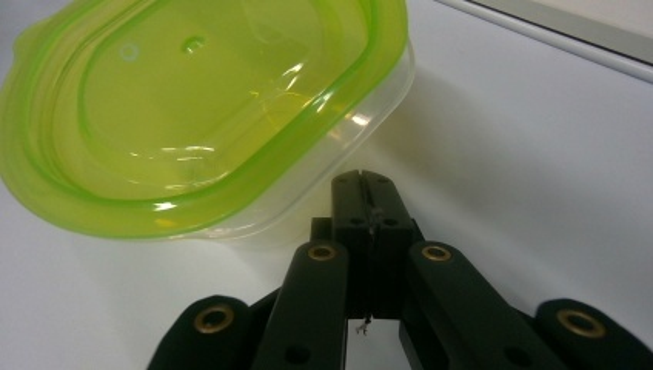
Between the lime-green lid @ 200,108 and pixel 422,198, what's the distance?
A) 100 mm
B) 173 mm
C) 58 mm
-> A) 100 mm
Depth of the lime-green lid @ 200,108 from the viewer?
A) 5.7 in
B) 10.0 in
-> A) 5.7 in
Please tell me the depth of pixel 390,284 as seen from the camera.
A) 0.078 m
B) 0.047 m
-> A) 0.078 m
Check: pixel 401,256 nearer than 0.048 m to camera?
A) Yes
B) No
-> B) No
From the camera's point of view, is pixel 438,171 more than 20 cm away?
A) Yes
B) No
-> B) No
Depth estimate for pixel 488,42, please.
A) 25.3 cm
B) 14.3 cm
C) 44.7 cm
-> B) 14.3 cm
